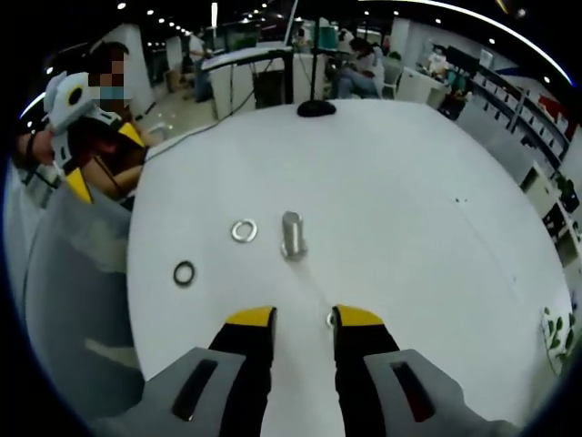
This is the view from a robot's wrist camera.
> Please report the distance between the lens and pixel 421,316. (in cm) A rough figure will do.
18
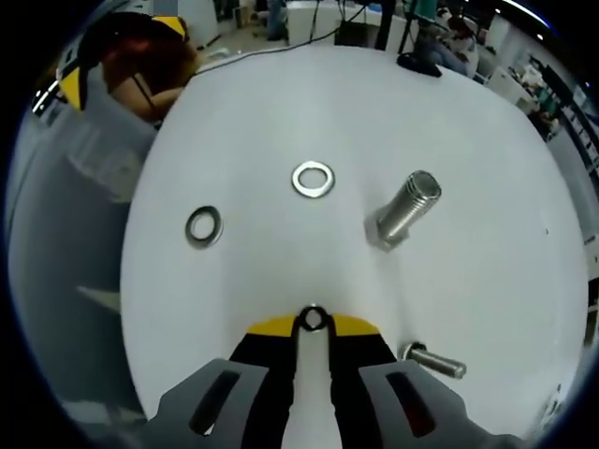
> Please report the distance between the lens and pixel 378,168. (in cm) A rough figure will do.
16
